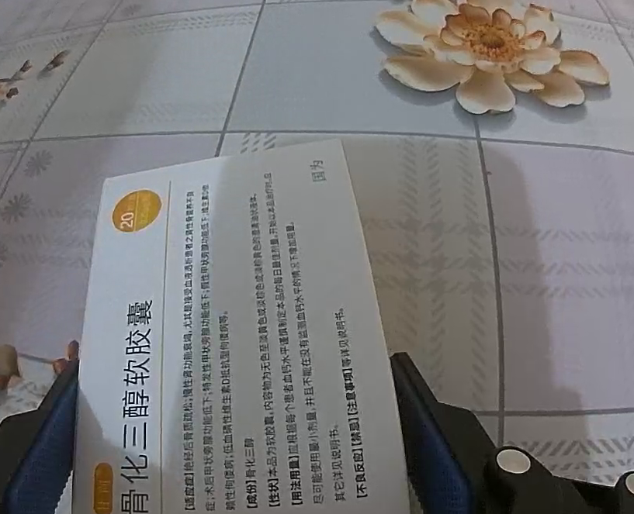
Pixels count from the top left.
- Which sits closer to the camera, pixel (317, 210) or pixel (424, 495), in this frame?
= pixel (424, 495)
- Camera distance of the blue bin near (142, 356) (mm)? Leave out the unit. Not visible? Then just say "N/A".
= N/A
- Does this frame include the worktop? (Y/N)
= Y
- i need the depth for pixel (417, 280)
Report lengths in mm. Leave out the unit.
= 140
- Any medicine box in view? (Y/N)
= Y
